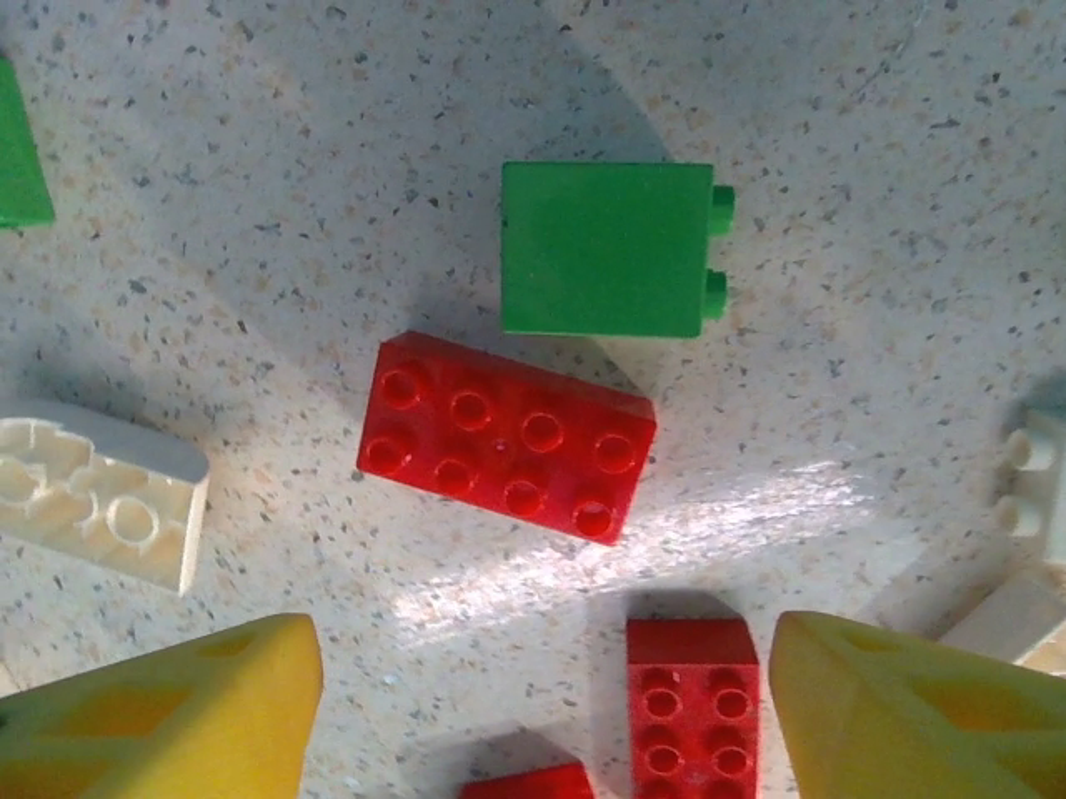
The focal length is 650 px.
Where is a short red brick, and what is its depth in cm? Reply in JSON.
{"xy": [692, 699], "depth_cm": 15.7}
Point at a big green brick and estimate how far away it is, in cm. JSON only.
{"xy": [605, 248], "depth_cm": 12.1}
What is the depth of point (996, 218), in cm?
14.0
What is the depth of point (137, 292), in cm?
16.7
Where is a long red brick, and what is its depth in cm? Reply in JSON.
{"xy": [505, 435], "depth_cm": 14.5}
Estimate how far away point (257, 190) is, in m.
0.16
